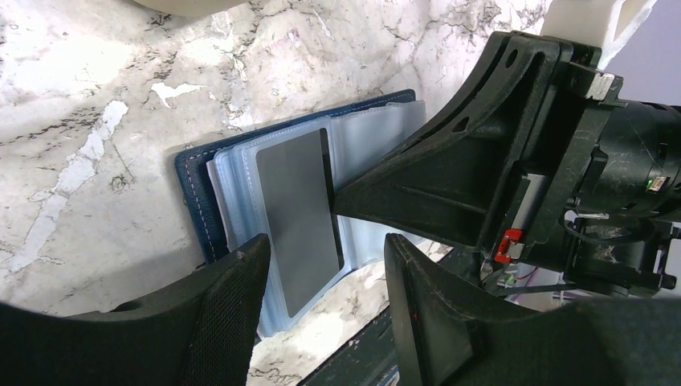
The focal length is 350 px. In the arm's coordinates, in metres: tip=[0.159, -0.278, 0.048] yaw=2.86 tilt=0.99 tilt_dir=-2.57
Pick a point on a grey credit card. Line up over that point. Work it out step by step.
Grey credit card: pixel (296, 218)
Going straight down, the gripper lands at: (286, 228)
Error right in the image ≈ 0.007 m
Error up in the image ≈ 0.003 m
Image right, in the arm's axes = (cos(yaw), sin(yaw)) = (cos(2.86), sin(2.86)) = (-0.961, 0.278)
Image up, in the arm's axes = (-sin(yaw), cos(yaw)) = (-0.278, -0.961)
Move = error right · image right + error up · image up = 0.007 · (-0.961, 0.278) + 0.003 · (-0.278, -0.961) = (-0.008, -0.001) m
New position = tip + move = (0.159, -0.278) + (-0.008, -0.001) = (0.151, -0.279) m
Length of the move = √((-0.008)² + (-0.001)²) = 0.008 m
Lined up before the move (within 0.02 m)? 0.008 < 0.02, so yes
